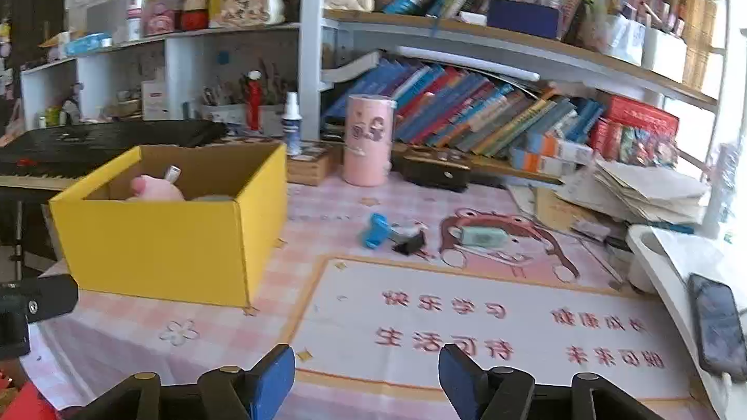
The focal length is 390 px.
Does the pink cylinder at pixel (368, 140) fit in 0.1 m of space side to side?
Yes

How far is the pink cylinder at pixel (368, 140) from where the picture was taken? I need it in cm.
Approx. 64.5 cm

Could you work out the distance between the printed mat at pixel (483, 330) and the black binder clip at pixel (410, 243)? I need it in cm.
Approx. 15.9 cm

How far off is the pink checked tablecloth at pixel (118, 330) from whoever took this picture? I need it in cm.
Approx. 32.6 cm

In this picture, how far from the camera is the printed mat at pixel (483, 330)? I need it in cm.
Approx. 37.1 cm

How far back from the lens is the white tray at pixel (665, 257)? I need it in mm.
Approx. 402 mm

